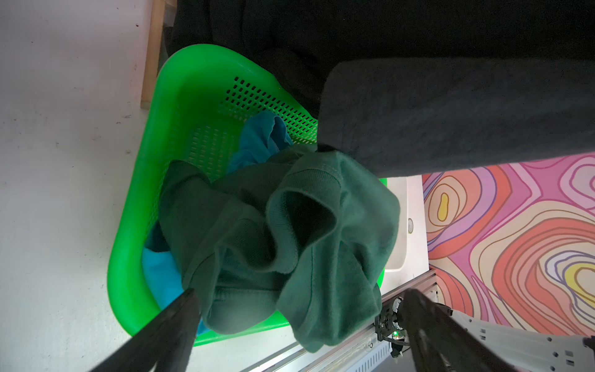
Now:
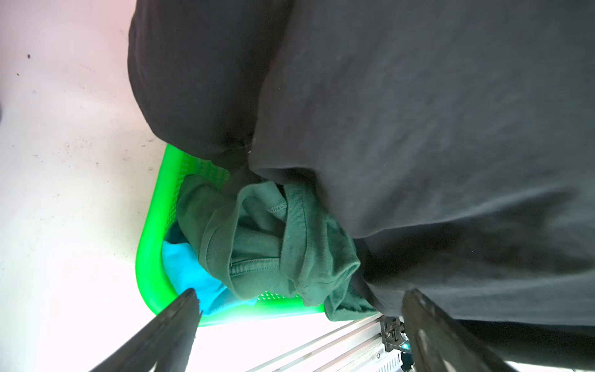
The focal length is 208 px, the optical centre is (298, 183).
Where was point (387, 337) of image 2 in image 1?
[381, 327]
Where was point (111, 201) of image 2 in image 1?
[78, 191]
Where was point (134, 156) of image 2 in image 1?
[106, 135]
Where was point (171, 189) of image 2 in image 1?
[152, 184]
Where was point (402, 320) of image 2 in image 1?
[395, 310]
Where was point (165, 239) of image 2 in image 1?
[145, 245]
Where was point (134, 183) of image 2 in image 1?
[107, 169]
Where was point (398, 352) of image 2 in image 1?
[389, 342]
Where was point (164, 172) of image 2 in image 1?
[143, 163]
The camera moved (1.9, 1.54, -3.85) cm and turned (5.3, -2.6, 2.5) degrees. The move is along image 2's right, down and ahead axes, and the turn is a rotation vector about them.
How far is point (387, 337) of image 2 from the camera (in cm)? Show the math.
Match in image 1: (381, 327)
Lens distortion: small, but non-square pixels can throw off triangulation
Depth by eye ≈ 48.7 cm
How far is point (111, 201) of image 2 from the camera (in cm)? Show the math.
Match in image 1: (78, 191)
Lens distortion: small
Without the rotation = (78, 191) rotated by (-5.3, 2.6, -2.5) degrees = (96, 219)
Disparity in y = 219 − 201 = 18 px
Pixels from centre = 219 − 183 = 36 px
Depth = (focal length × move down − pixels from centre × move ahead) ÷ disparity = (208 × 1.54 − 36 × (-3.85)) ÷ 18 = (320.32 − (-138.6)) ÷ 18 = 458.92 ÷ 18 = 25.5 cm
